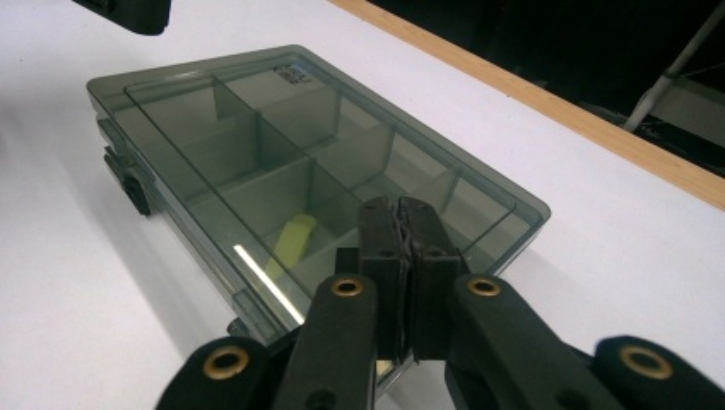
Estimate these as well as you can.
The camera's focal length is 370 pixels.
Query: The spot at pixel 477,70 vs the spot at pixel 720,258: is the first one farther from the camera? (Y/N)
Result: Y
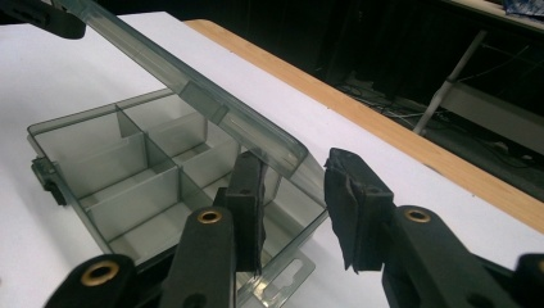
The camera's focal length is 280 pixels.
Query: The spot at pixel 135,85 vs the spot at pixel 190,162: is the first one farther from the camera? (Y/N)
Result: Y
